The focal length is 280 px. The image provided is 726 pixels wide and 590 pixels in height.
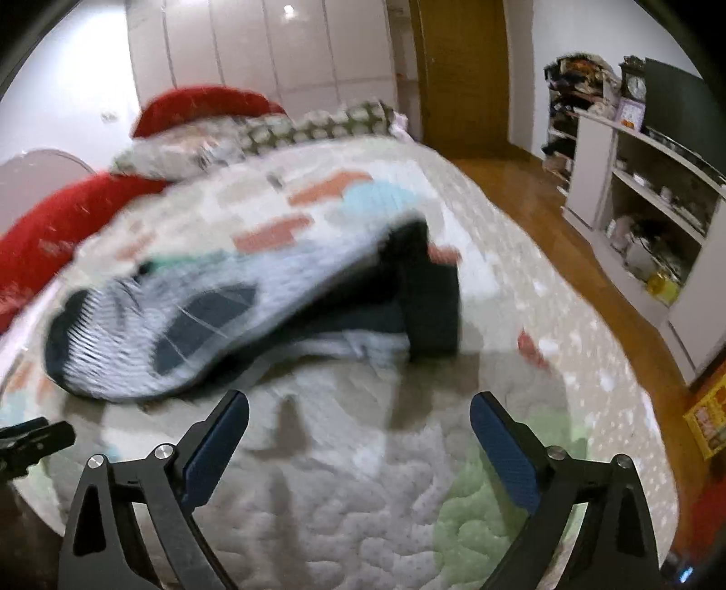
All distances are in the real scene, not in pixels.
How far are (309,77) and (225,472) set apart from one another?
2.27 m

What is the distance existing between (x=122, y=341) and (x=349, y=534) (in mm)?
235

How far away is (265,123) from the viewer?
0.58 metres

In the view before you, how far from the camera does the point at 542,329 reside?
6.14 inches

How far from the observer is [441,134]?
87.81 inches

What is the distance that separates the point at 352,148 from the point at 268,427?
0.55m

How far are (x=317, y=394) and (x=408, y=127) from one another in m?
2.77

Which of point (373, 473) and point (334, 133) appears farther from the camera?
point (334, 133)

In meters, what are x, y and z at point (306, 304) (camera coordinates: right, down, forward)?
(-0.024, -0.004, 0.129)

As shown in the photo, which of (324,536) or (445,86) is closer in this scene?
(324,536)

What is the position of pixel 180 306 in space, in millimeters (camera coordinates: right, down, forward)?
(-147, -5, 198)

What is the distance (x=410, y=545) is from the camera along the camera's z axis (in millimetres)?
87

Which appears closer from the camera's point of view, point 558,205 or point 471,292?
point 471,292

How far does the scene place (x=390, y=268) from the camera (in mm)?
146

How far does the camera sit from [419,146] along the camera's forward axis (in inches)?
20.59

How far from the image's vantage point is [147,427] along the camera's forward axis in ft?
0.43

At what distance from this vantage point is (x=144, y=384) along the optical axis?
0.484 feet

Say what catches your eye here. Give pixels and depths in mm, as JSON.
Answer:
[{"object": "wooden floor", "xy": [567, 236], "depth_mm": 1129}]
